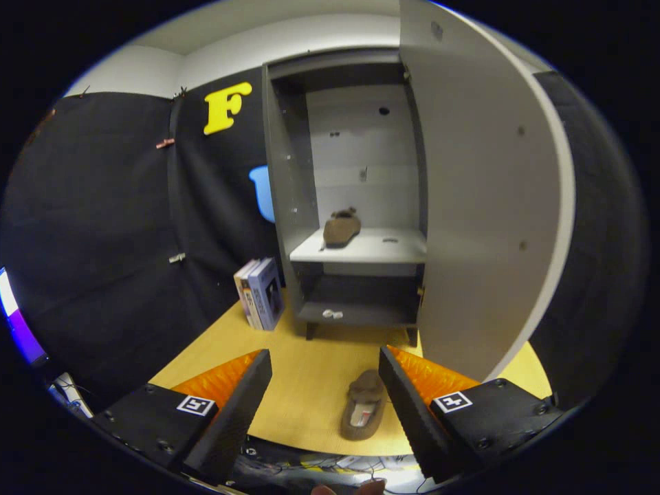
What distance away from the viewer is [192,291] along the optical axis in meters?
0.961

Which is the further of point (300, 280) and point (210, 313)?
point (210, 313)

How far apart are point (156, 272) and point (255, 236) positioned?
1.694ft

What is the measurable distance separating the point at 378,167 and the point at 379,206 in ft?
0.488

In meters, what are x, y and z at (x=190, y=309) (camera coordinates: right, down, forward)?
(-0.715, 0.359, 0.957)

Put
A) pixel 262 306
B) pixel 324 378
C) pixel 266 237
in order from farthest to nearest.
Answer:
pixel 266 237 > pixel 262 306 > pixel 324 378

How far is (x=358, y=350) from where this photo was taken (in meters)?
0.594

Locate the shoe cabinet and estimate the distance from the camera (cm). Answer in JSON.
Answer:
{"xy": [355, 206], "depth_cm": 74.1}

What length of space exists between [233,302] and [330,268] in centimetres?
55.7

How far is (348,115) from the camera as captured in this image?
62.4 cm

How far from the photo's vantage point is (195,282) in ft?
3.138

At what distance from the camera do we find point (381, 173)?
2.218 ft

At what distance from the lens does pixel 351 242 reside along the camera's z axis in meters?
0.613

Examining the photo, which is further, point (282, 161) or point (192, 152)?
point (192, 152)

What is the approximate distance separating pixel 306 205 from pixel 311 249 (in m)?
0.170

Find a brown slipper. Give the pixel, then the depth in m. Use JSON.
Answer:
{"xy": [363, 406], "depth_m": 0.353}

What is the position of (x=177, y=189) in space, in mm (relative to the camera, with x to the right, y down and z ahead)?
(-702, -318, 840)

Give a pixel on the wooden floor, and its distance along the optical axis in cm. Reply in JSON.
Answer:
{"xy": [307, 385], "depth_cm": 46.8}

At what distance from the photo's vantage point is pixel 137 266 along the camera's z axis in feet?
2.295

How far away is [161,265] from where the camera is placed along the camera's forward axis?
0.818 metres
